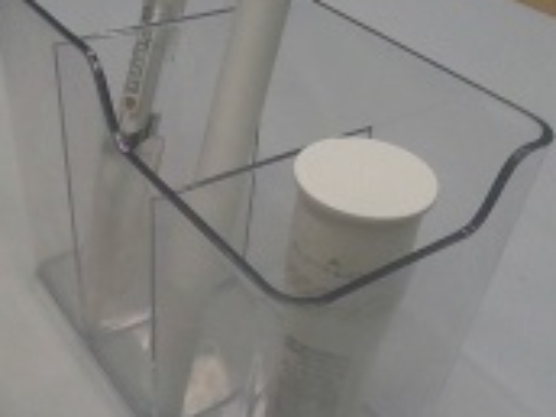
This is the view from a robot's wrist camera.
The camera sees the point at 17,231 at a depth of 24.6 cm.
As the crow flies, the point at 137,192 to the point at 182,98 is 6.2 cm.
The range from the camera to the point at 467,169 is 15.0 cm.
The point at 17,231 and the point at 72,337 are 5.7 cm apart.
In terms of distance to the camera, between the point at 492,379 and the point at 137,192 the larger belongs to the point at 492,379.
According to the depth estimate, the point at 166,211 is 12.7 cm from the camera.
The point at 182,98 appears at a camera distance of 19.2 cm.
